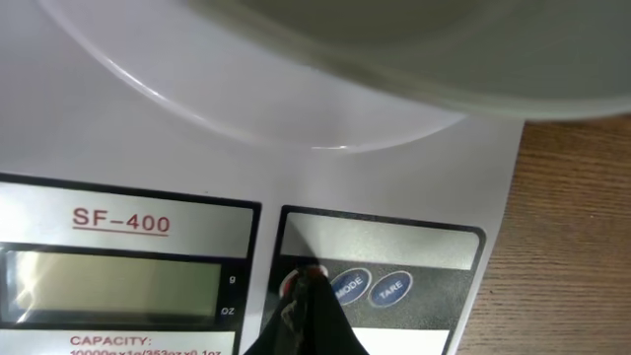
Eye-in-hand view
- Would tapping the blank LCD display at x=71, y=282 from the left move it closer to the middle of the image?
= yes
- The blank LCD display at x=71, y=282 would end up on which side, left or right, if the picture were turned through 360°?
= left
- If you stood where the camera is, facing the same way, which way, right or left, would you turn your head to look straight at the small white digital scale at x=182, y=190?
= left
